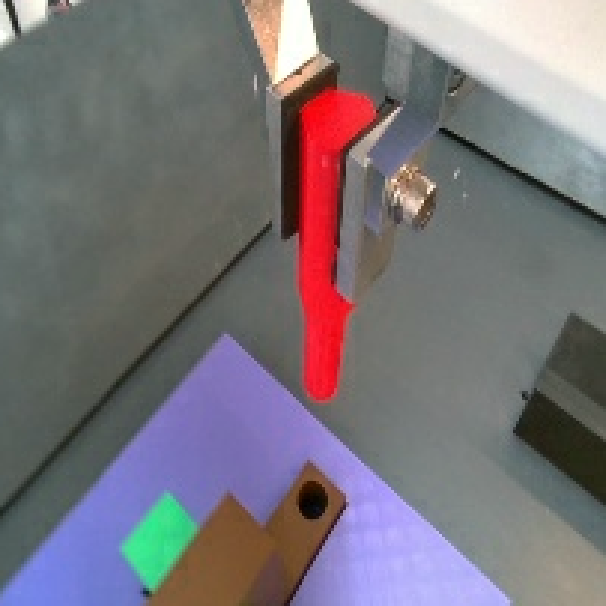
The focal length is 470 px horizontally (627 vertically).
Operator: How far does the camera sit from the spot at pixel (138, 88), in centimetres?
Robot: 41 cm
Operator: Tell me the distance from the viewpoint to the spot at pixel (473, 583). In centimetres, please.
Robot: 26 cm
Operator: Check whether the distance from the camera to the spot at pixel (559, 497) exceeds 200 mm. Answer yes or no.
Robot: Yes
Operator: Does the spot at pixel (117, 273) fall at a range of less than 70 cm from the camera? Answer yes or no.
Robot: Yes
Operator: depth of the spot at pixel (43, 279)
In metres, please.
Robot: 0.36 m
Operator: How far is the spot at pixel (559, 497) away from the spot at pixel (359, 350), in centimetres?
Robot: 18 cm
